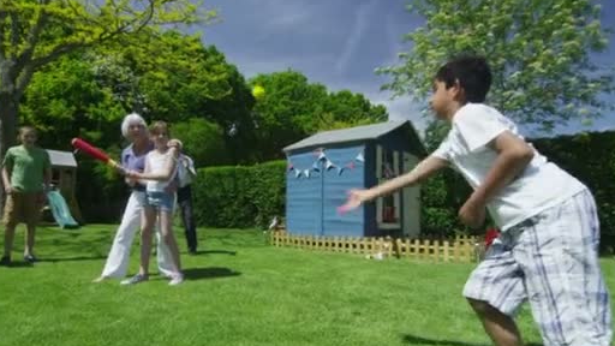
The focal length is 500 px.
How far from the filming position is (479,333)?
13.3ft

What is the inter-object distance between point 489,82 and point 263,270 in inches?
195

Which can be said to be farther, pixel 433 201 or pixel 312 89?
pixel 312 89

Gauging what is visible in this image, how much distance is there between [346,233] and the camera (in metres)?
13.3

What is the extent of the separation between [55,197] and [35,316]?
16026 mm

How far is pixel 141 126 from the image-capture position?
19.3 ft

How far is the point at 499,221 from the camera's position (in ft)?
8.16

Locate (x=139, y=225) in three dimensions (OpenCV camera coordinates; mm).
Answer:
(-2076, 648, 6119)

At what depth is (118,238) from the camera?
6012mm

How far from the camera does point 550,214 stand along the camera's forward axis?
7.45 feet

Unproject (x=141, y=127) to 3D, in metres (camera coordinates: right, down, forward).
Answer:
(-1.98, -0.54, 5.90)

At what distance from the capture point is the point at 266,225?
19585 mm

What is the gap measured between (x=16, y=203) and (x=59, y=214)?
1165 cm

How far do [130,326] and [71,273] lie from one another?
3.15 metres

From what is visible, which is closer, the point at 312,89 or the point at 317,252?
the point at 317,252

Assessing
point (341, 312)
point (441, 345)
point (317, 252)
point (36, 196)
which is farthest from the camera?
point (317, 252)

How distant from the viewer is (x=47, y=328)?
378cm

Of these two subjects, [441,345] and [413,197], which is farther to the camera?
[413,197]

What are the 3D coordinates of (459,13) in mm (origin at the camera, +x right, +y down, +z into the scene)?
(4990, -5231, 16681)

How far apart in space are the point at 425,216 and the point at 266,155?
3036 cm

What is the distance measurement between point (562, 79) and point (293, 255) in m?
11.5

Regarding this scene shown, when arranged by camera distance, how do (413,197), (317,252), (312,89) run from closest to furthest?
(317,252), (413,197), (312,89)

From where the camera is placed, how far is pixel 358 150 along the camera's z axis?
43.1ft
